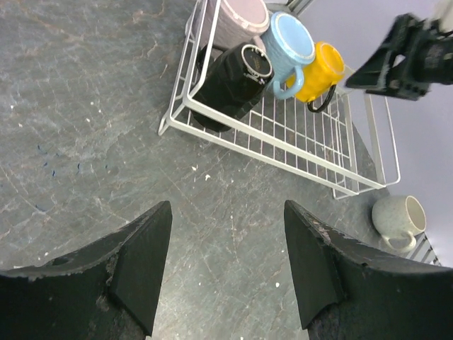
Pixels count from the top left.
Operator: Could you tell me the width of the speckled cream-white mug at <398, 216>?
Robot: about 10.9 centimetres
